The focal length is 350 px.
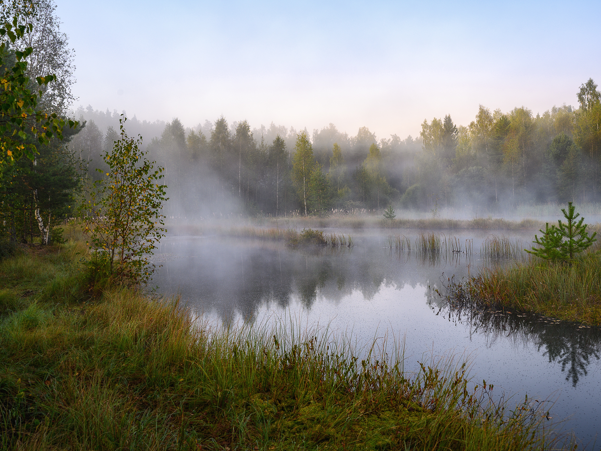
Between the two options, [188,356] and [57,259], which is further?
[57,259]

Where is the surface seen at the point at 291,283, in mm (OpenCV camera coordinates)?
(-234, 1552, 9387)

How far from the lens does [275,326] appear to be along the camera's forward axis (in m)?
4.96

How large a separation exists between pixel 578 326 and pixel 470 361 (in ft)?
8.18

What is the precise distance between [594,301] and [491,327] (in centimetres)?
182

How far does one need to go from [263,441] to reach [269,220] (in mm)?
26968

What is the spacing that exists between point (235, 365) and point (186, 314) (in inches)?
86.3

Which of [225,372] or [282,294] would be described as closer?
[225,372]

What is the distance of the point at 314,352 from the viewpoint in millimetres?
3746

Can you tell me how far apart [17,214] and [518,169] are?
37.1m

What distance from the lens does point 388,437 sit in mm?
2534

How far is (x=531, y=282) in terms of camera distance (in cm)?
675

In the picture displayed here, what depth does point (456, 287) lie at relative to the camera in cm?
801

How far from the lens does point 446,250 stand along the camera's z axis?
45.9 feet

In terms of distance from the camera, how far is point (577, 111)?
37908 millimetres

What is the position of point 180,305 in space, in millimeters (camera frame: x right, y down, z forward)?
(-2302, 1539, 6842)

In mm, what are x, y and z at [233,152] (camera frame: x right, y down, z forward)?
(-7662, -8359, 40557)

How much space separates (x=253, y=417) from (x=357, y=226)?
24714mm

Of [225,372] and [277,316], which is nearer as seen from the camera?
[225,372]

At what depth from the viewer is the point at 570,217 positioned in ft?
21.6

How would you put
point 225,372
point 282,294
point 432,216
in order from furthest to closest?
point 432,216
point 282,294
point 225,372

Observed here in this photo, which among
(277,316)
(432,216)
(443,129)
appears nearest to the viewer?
(277,316)

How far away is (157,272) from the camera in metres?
10.9
